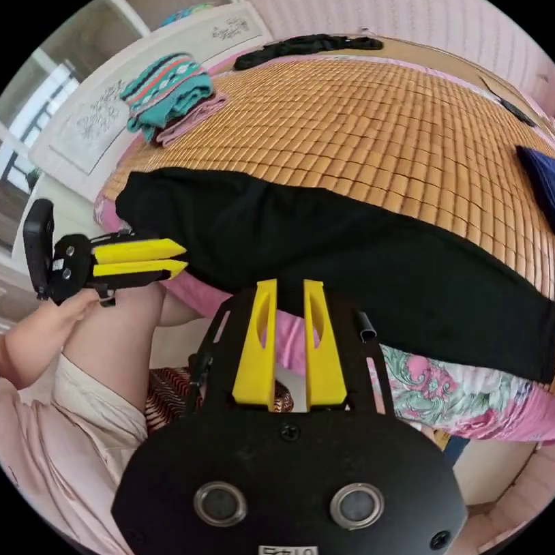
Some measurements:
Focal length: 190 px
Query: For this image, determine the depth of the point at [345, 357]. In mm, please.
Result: 69 mm
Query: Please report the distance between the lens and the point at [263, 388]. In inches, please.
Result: 2.4 in
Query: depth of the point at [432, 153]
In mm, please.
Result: 216 mm
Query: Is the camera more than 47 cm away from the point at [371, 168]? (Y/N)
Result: N
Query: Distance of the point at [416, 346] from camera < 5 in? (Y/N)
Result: N
